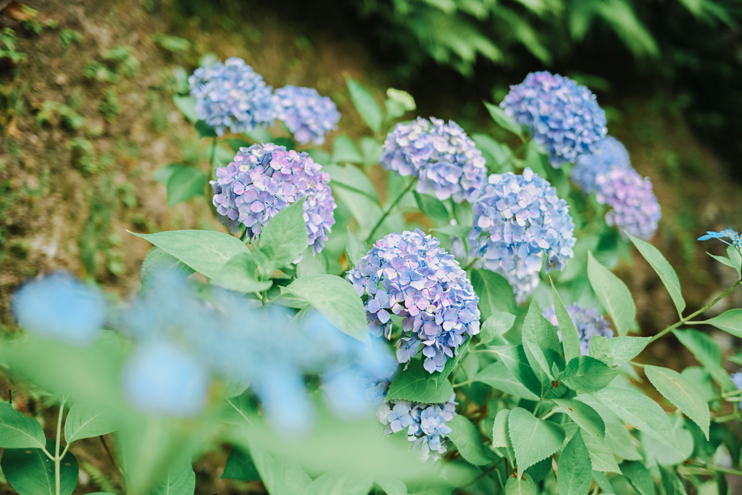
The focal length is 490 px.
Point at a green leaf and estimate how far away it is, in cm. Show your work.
Position in the image: (197, 248)
Edge pixels: (130, 233), (248, 251)
Size in pixels = sqrt((248 - 130)^2 + (251 - 233)^2) = 119 px
Actual size: about 12.5 cm
Distance from the camera = focal length * actual size / size in pixels = 490 * 12.5 / 119 = 51.5 cm
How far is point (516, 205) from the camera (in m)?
0.701
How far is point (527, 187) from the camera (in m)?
0.709
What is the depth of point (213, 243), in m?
0.532
